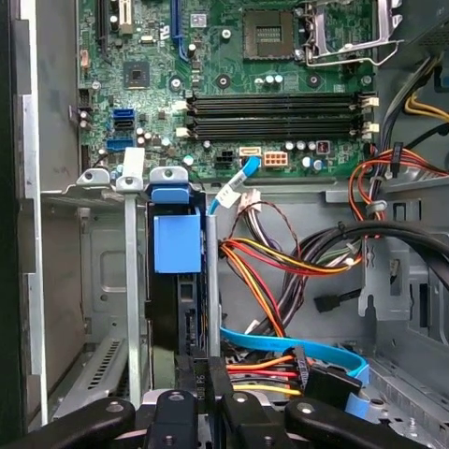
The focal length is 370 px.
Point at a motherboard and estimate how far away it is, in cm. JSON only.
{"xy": [206, 83], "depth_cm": 30.6}
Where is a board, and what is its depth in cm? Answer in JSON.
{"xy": [206, 19], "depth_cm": 30.6}
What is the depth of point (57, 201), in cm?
24.1
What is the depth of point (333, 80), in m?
0.306
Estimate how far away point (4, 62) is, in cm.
15.1
